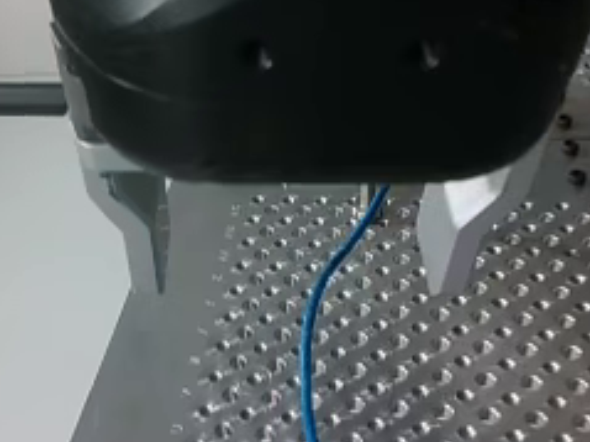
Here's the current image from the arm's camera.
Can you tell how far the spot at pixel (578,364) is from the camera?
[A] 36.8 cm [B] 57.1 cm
A
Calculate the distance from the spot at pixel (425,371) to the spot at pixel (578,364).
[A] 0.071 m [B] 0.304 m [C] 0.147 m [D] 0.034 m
A
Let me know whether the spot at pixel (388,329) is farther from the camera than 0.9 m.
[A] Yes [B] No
B
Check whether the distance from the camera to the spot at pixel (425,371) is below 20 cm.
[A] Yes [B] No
B
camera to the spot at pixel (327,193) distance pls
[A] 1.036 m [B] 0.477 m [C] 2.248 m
B
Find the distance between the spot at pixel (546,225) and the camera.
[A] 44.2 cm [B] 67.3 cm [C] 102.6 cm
A
